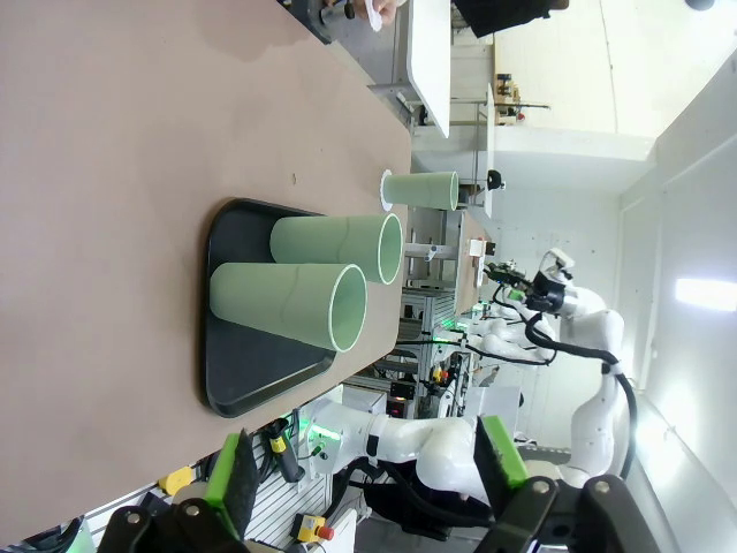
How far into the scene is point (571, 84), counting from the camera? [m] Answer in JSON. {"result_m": 3.65}
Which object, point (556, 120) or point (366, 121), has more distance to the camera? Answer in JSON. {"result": "point (556, 120)"}
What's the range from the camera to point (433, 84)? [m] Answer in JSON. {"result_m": 1.33}
